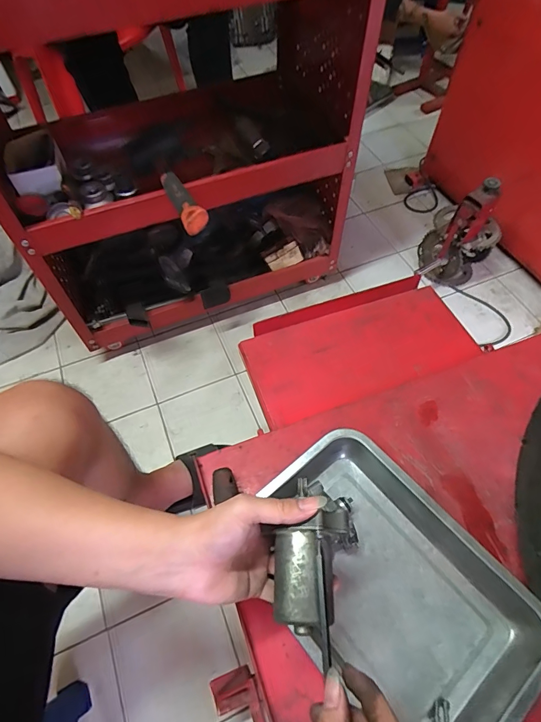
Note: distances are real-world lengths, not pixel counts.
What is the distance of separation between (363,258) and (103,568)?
1.091m

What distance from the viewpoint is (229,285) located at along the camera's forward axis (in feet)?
3.344

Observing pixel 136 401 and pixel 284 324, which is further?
pixel 136 401

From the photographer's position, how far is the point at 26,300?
1.051m

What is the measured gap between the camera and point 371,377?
0.609 metres

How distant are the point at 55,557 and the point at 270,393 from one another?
0.354 meters

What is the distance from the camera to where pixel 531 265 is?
1187mm

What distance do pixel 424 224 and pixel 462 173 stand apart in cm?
16.8

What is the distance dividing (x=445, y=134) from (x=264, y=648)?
1.416m

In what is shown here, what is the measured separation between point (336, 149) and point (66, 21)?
49.4 centimetres

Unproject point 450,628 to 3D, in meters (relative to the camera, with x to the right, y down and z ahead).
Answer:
(0.196, 0.291, 0.434)

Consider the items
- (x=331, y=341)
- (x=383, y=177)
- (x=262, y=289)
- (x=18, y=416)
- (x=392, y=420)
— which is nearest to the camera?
(x=18, y=416)

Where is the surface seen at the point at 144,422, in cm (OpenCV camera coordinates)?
(-29.1, 14.3, 92.1)

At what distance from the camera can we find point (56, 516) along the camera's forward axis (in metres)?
0.302

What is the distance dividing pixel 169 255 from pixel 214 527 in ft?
2.714

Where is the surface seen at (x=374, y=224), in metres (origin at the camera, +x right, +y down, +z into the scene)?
(0.334, -0.439, 1.283)

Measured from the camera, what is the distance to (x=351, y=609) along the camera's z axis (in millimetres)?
446

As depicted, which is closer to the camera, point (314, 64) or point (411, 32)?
point (314, 64)

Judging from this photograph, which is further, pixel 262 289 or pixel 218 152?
pixel 262 289

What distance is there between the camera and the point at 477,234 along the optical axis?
100.4 cm

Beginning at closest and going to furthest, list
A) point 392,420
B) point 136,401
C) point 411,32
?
point 392,420, point 136,401, point 411,32

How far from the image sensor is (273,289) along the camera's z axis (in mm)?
1065

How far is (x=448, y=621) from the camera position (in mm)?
437
